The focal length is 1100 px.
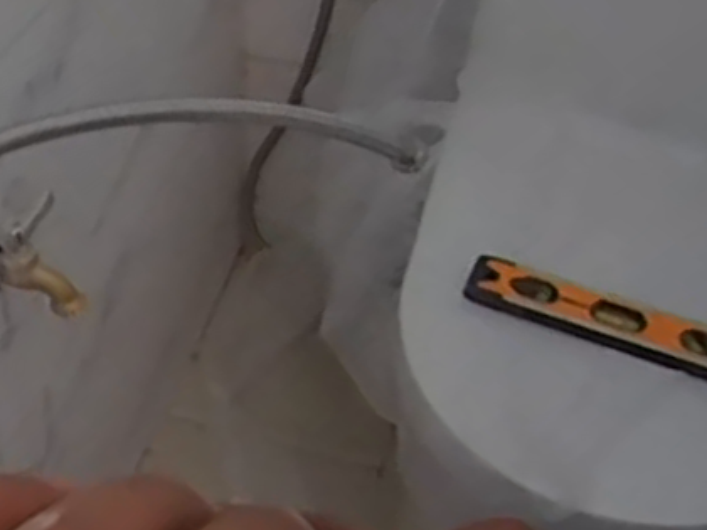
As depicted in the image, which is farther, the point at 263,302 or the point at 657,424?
the point at 263,302

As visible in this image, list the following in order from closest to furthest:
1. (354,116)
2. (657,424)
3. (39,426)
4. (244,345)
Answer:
1. (657,424)
2. (39,426)
3. (354,116)
4. (244,345)

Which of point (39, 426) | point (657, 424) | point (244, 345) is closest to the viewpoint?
point (657, 424)

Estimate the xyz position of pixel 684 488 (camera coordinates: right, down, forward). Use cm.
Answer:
(22.0, 14.9, 73.8)

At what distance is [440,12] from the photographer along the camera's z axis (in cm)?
100.6

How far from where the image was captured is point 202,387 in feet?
4.066

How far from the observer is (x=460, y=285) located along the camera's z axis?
33.51 inches

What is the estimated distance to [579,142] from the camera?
89.2 cm

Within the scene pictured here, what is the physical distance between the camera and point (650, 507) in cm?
72.7

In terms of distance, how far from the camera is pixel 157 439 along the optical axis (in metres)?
1.237

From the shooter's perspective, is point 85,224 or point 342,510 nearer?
point 85,224

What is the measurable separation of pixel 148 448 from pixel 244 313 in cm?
18.8

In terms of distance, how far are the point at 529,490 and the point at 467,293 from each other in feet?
0.558

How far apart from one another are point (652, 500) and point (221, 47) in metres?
0.729

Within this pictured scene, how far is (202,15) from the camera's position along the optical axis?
120.1 cm

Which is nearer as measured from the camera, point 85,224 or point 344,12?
point 85,224

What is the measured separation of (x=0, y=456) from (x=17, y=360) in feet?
0.249

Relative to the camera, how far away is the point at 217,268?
132.8 centimetres

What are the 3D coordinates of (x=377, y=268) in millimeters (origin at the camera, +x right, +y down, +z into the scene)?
(20, 3, 903)

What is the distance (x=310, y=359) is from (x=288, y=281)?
0.407 feet

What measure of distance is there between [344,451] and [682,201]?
0.443 meters

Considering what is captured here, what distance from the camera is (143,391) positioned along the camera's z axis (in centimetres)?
115.8

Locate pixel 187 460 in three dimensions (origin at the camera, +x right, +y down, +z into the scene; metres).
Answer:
(-0.180, 0.212, 1.190)
